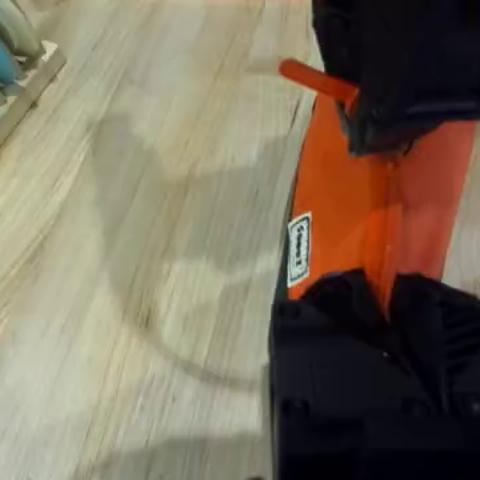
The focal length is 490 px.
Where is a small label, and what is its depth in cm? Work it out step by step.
Position in the image: (302, 222)
Edges: (298, 283), (300, 217)
Apparent size = sqrt((300 - 298)^2 + (283 - 217)^2) = 66 px
Physical size ≈ 3.3 cm
Depth = focal length * physical size / apparent size = 490 * 3.3 / 66 = 24.5 cm
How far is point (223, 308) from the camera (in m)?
0.287
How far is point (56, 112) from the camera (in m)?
0.359
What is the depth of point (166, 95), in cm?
36.1
